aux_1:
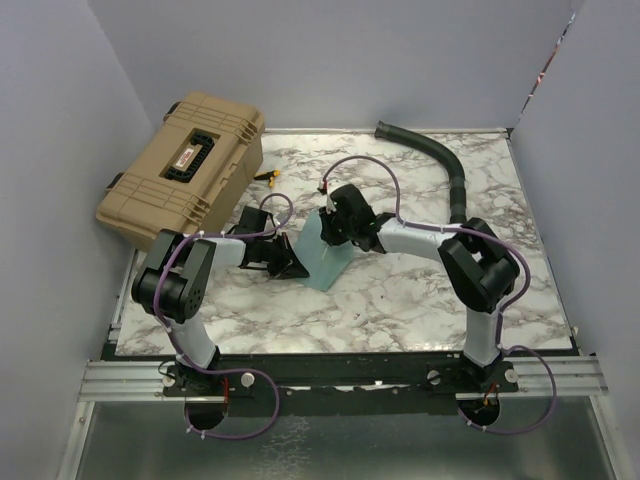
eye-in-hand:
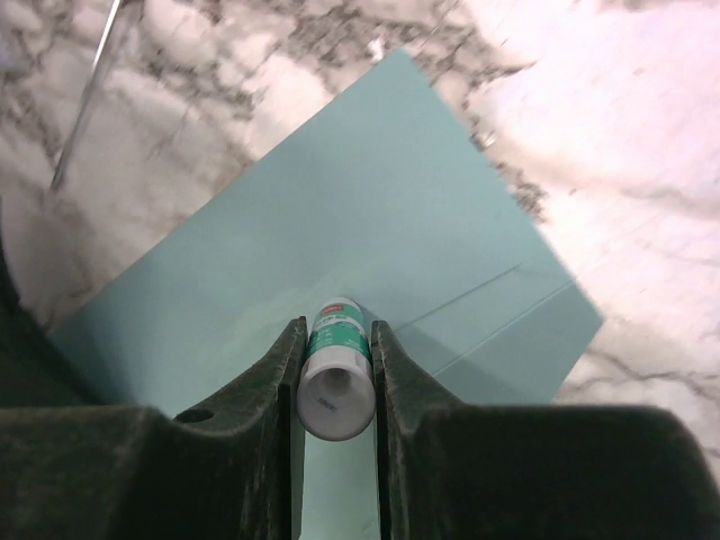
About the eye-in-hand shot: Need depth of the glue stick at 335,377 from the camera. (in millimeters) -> about 106mm
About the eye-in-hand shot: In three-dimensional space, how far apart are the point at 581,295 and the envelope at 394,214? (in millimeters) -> about 77mm
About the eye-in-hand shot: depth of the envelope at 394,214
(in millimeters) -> about 173mm
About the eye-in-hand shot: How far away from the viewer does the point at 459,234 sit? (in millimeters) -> about 170mm
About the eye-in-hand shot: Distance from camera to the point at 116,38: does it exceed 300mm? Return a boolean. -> false
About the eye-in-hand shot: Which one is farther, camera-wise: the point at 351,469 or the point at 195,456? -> the point at 351,469
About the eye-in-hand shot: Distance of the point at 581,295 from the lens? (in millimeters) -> about 166mm
